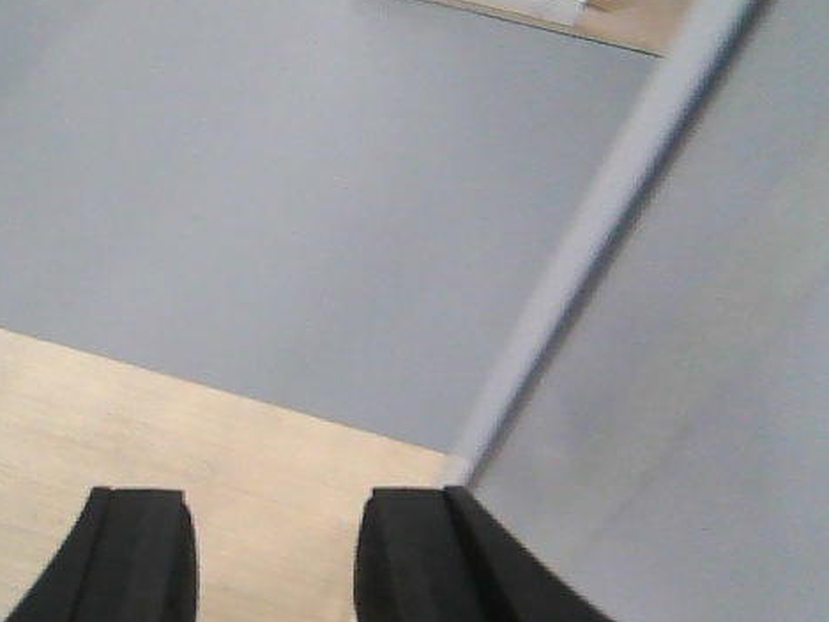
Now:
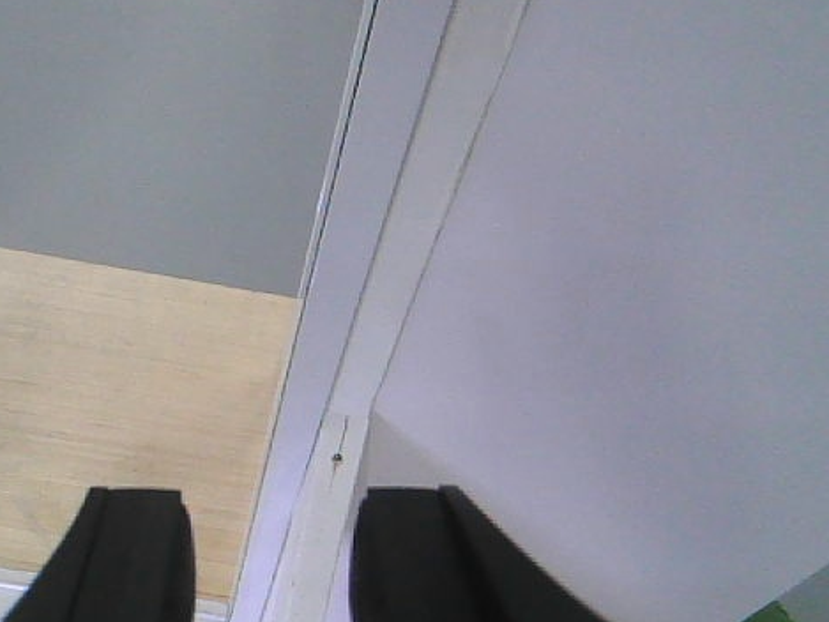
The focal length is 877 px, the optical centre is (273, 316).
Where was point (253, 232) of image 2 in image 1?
[351, 361]
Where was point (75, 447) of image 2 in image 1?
hidden
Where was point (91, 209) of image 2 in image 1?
[190, 322]
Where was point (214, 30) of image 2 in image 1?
[329, 150]
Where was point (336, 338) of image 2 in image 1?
hidden
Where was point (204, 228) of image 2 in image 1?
[301, 353]
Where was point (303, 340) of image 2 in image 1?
hidden
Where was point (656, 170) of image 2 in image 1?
out of view
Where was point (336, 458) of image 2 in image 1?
out of view
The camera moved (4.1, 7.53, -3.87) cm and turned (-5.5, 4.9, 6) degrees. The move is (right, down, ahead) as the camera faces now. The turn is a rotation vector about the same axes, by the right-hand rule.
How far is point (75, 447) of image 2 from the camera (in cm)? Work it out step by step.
In image 1: hidden, so can't triangulate
Estimated depth ≈ 119.8 cm
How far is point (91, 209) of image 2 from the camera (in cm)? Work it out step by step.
In image 1: (190, 322)
Lens distortion: small
With the camera's turn undone = (190, 322) rotated by (5.5, -4.9, -6) degrees = (110, 250)
Disparity in y = 250 − 209 = 41 px
Pixels from centre = 250 − 316 = -66 px
Depth = (focal length × move down − pixels from centre × move ahead) / disparity = (877 × 7.53 − (-66) × (-3.87)) / 41 = (6603.81 − 255.42) / 41 = 6348.39 / 41 = 154.8 cm
